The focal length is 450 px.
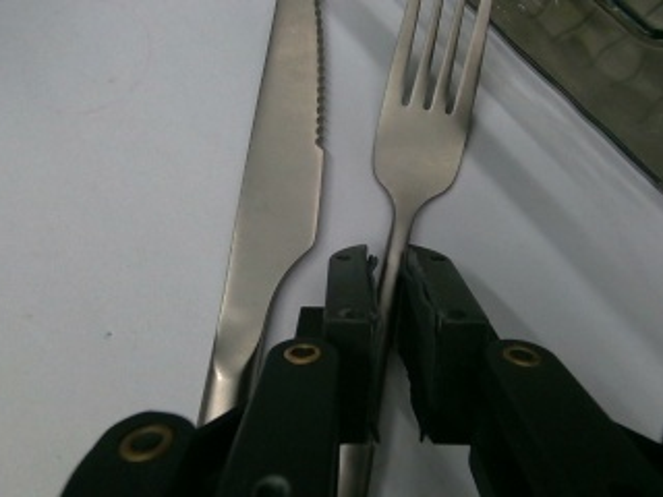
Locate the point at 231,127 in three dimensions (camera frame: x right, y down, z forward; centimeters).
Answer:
(-2.8, -3.4, 12.5)

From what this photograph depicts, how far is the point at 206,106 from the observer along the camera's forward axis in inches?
5.02

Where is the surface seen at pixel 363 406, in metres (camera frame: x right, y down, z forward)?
(0.005, 0.025, 0.070)

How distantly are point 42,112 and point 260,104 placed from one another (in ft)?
0.211

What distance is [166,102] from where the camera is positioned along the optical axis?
12.9cm

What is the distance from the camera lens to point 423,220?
0.378ft

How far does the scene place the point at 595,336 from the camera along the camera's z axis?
10.6 centimetres

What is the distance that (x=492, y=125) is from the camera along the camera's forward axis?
0.120 metres

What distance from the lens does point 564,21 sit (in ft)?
0.342

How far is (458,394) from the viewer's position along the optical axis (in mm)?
70

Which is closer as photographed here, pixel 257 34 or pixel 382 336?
pixel 382 336

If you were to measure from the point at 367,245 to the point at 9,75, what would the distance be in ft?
0.391

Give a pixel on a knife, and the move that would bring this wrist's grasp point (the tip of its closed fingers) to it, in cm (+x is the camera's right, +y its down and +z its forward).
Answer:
(276,195), offset (-2.5, -2.0, 0.6)

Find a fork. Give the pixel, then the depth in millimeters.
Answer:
[417,145], 118 millimeters

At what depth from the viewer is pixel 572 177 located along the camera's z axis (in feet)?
0.378

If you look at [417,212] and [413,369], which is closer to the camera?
[413,369]

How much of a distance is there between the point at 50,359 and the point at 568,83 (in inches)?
5.92

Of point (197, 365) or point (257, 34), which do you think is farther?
point (257, 34)
